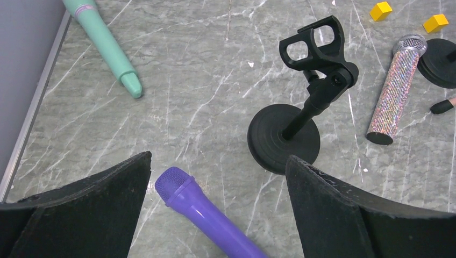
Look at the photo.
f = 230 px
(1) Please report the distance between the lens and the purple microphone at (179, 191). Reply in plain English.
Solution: Measured from the camera, the purple microphone at (179, 191) is 0.284m away.
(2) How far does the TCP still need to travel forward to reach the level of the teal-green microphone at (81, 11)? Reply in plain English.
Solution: In the pointing direction, the distance still to close between the jaws and the teal-green microphone at (81, 11) is 0.315m.
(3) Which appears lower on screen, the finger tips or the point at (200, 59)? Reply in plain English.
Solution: The finger tips are lower in the image.
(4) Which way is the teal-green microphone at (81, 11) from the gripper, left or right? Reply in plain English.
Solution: With the gripper as reference, the teal-green microphone at (81, 11) sits to the left.
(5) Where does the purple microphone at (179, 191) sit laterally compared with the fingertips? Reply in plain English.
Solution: In the left-right direction, the purple microphone at (179, 191) is displaced from the claw by 0.052m left.
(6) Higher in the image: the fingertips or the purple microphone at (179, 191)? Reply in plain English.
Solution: In the image, the fingertips appear higher than the purple microphone at (179, 191).
